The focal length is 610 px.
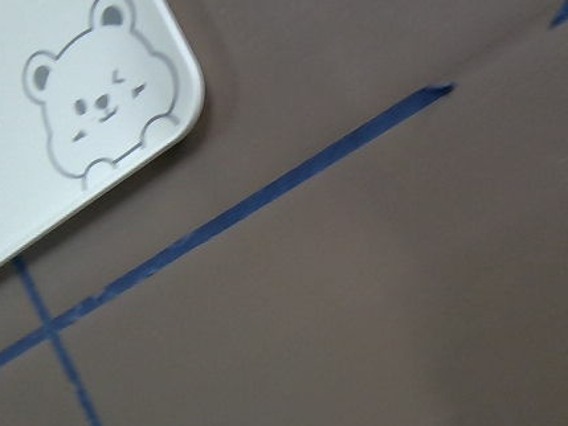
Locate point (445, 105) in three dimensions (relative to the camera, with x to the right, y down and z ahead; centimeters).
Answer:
(8.5, -5.7, 31.8)

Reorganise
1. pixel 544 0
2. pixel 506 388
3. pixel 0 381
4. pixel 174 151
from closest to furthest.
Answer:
pixel 544 0 < pixel 506 388 < pixel 174 151 < pixel 0 381

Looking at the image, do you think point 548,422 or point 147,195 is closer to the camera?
point 548,422

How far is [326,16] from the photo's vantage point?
34.1 centimetres

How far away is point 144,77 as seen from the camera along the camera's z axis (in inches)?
15.46

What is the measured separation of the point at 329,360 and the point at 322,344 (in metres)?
0.010

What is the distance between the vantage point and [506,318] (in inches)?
12.42

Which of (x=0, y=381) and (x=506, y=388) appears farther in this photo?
(x=0, y=381)

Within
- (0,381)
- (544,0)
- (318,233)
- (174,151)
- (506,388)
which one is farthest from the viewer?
(0,381)

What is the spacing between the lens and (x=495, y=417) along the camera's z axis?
32.2 cm

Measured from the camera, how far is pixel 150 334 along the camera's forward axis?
1.353 feet

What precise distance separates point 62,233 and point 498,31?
310 mm

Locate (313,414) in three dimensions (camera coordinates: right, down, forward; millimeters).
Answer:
(18, 122, 368)

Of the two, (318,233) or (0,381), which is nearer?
(318,233)

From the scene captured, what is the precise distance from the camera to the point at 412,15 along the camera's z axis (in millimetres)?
321

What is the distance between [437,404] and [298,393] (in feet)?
0.278

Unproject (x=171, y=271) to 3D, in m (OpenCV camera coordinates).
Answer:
(-0.072, 0.038, 0.401)

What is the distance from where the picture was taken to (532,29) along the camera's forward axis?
0.975ft

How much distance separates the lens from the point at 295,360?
0.370m

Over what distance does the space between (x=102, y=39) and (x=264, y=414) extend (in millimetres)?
259

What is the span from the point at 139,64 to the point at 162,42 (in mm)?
21

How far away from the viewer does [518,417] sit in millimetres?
317

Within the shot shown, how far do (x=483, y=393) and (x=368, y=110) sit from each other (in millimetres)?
167
